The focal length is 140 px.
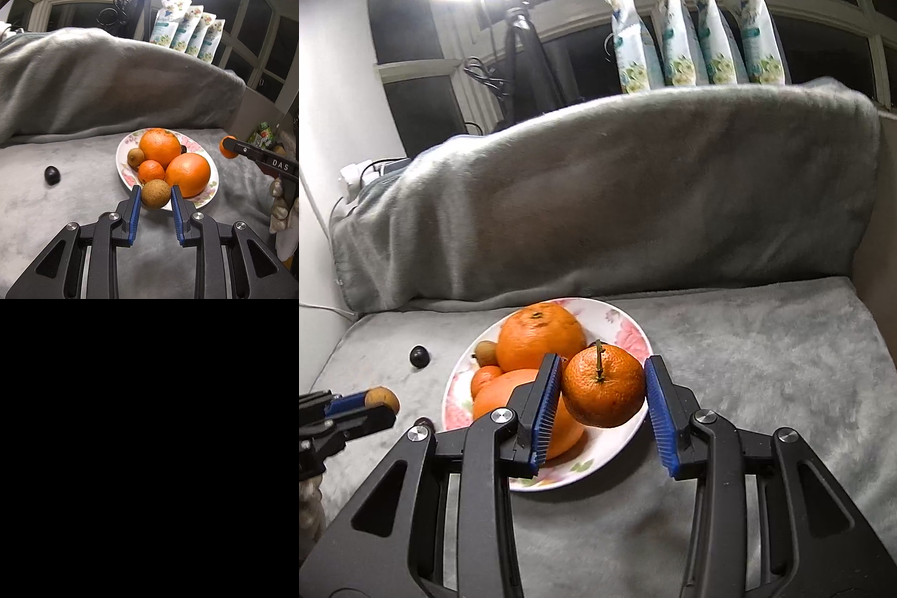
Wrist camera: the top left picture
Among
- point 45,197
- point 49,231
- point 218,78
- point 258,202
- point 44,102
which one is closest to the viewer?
point 49,231

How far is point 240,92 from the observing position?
0.361 metres

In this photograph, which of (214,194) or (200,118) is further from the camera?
(200,118)

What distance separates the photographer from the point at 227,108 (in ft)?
1.297

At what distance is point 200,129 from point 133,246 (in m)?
0.368

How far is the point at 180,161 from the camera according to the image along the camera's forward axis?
0.629 ft

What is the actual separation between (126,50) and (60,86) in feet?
0.424

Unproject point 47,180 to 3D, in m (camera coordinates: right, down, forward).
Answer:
(-0.152, 0.045, 0.167)

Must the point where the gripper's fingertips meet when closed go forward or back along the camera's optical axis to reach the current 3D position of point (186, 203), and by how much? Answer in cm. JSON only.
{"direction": "back", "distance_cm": 3.6}

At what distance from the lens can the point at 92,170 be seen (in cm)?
21.5

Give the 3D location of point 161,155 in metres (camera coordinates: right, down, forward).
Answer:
(0.018, 0.010, 0.215)

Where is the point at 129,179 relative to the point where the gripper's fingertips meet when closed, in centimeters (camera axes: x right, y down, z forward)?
(-3.4, 0.3, 6.2)

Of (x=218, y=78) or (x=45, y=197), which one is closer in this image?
(x=45, y=197)

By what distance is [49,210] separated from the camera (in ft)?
0.477

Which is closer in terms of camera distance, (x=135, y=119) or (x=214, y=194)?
(x=214, y=194)

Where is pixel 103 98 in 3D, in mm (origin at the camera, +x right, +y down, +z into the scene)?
(-86, -93, 239)

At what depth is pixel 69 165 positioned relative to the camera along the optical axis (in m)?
0.210

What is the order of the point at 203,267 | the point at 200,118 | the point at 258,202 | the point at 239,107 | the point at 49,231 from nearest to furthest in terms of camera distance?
the point at 203,267
the point at 49,231
the point at 258,202
the point at 200,118
the point at 239,107

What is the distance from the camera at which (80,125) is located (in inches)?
10.37

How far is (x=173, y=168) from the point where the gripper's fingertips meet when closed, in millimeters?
66

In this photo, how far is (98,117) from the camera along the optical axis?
26.7 cm

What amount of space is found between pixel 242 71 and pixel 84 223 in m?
1.965

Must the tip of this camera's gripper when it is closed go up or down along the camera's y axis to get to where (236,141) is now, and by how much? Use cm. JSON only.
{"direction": "up", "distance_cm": 5.0}

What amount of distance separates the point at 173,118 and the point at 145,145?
0.160 m

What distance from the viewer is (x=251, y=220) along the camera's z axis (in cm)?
18.7

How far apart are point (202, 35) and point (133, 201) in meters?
0.545

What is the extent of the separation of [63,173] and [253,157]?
0.279 m
